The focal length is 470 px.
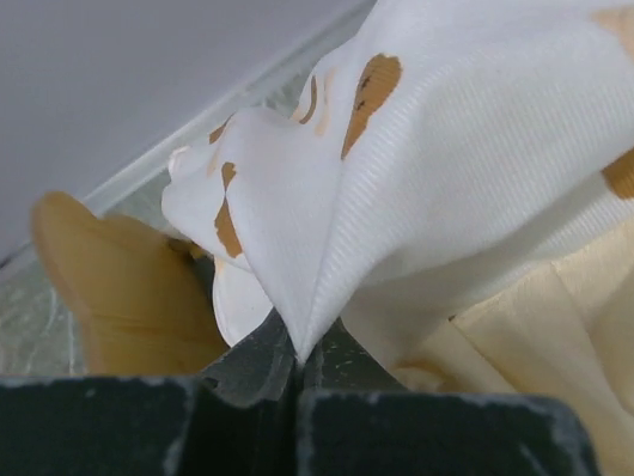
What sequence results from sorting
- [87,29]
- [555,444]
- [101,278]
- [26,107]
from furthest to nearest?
[26,107], [87,29], [101,278], [555,444]

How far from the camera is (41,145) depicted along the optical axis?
506 mm

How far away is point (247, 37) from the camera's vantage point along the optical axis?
529mm

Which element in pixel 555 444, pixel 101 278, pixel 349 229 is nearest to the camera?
pixel 555 444

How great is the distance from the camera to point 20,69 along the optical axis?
1.408ft

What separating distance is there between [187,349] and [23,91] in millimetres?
310

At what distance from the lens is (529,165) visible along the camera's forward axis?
0.374 ft

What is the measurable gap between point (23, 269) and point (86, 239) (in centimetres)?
38.3

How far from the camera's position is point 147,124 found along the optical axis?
1.838 ft

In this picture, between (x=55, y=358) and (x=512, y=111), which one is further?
(x=55, y=358)

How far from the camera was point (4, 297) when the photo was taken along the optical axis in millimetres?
588

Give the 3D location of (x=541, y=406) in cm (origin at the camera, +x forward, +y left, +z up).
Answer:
(3.3, -1.6, -1.2)

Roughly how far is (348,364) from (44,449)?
60 millimetres

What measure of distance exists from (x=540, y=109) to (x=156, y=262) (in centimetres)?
31.6

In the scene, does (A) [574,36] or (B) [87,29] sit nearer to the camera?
(A) [574,36]

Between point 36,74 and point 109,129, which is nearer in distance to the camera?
point 36,74

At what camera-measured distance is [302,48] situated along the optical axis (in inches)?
22.63

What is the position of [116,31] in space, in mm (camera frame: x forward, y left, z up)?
(446, 189, 195)

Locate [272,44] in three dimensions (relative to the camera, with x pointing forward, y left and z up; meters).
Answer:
(0.556, 0.053, 0.229)

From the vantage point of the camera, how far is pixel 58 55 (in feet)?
1.429

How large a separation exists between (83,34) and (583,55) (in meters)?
0.449

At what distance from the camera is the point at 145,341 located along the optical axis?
0.284 meters

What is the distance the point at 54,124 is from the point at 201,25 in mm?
185
